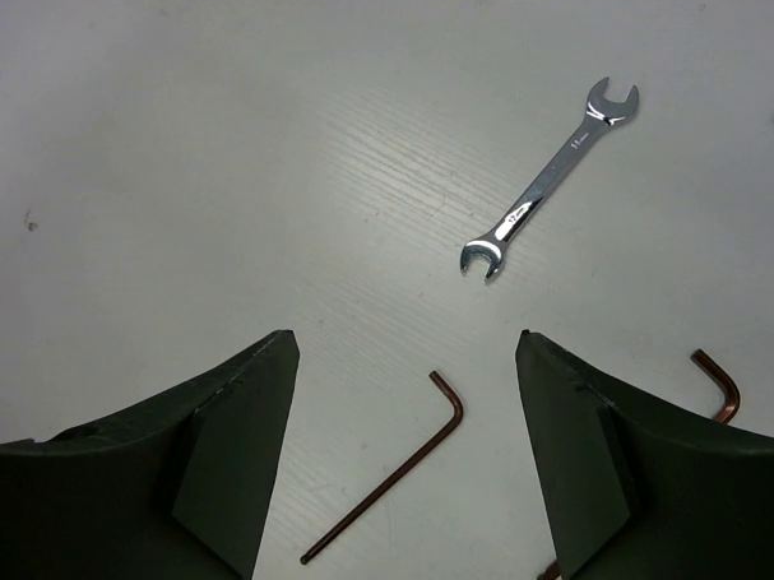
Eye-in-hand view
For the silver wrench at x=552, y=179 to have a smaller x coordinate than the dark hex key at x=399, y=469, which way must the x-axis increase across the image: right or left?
Left
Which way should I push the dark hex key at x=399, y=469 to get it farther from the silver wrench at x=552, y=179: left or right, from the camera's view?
Left
